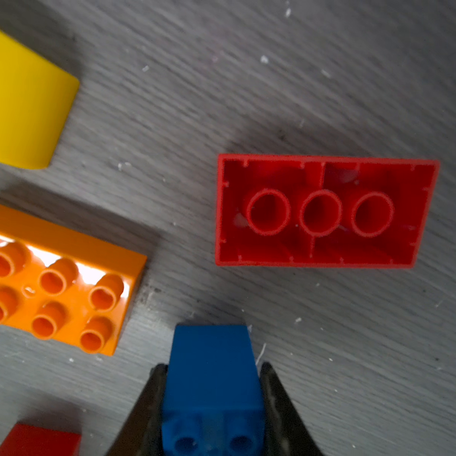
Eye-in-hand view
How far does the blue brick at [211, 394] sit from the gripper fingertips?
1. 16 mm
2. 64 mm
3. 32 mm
1
